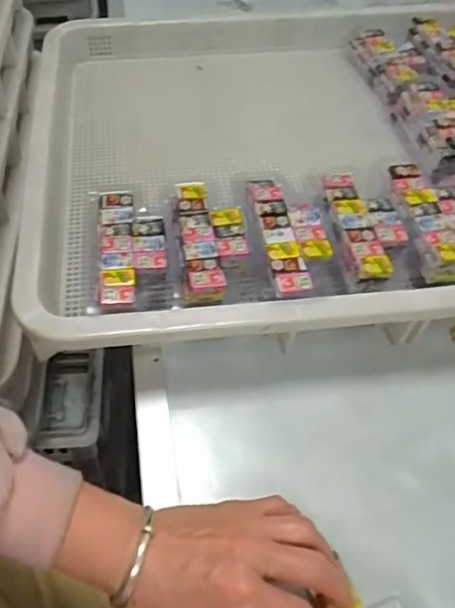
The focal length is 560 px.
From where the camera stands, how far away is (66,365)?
2.359 feet

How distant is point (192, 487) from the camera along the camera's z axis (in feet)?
1.38

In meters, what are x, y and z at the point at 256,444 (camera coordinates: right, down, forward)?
(0.021, 0.104, 0.439)

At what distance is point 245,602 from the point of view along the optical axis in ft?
1.07

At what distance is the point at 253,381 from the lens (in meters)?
0.47

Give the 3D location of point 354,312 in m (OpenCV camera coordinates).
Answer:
(0.094, 0.005, 0.432)

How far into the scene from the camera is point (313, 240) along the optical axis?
462 millimetres

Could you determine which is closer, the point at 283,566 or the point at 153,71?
the point at 283,566

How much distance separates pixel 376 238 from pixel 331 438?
16.4cm

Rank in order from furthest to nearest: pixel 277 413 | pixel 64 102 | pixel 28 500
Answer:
pixel 64 102 → pixel 277 413 → pixel 28 500

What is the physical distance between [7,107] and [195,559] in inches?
16.65

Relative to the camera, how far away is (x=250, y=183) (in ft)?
1.69

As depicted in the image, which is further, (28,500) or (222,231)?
(222,231)

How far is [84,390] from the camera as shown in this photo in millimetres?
698

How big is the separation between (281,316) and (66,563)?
21.4cm

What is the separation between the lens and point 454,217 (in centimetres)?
49.1

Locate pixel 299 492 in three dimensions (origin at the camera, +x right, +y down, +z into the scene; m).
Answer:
(0.050, 0.133, 0.425)

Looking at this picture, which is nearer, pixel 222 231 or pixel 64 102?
pixel 222 231

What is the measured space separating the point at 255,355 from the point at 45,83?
1.207 feet

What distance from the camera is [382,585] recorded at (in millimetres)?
389

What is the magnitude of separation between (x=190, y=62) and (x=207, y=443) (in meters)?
0.52

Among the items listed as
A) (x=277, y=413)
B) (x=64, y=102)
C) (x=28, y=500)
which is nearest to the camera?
(x=28, y=500)

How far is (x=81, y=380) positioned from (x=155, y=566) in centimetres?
39.6
